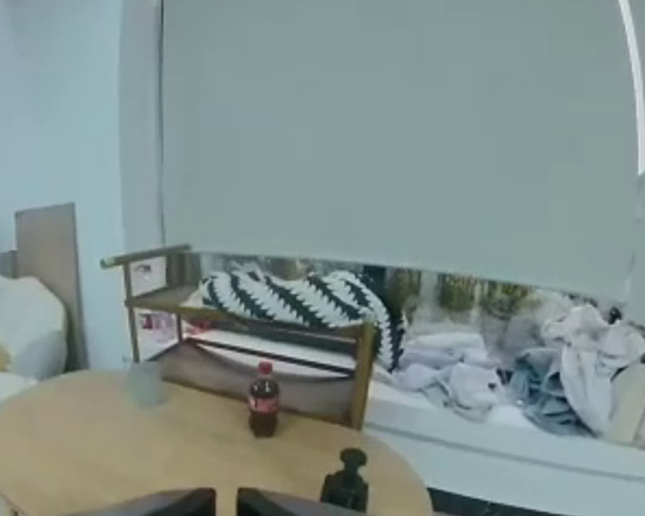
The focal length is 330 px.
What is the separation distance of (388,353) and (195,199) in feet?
3.258

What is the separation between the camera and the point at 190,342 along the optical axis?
3.611ft

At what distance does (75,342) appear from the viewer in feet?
4.268

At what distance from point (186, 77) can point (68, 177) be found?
27.58 inches

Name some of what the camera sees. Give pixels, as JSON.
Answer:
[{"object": "low white ledge", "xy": [554, 451]}]

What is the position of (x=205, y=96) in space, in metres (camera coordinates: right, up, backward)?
(-0.433, 0.668, -1.256)

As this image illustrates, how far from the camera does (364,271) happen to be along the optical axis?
47.52 inches

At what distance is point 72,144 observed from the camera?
1.221 m

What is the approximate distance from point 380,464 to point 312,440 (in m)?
0.147

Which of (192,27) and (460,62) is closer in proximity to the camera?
(460,62)

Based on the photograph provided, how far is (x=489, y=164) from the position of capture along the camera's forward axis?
1.026m

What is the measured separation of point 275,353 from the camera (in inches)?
44.15

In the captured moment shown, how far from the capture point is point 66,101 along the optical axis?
3.975 feet

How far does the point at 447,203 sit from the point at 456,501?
3.148 feet

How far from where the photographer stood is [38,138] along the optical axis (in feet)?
4.261

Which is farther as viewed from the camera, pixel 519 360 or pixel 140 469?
pixel 519 360

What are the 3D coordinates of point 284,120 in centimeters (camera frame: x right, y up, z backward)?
(-11.9, 49.2, -118.0)
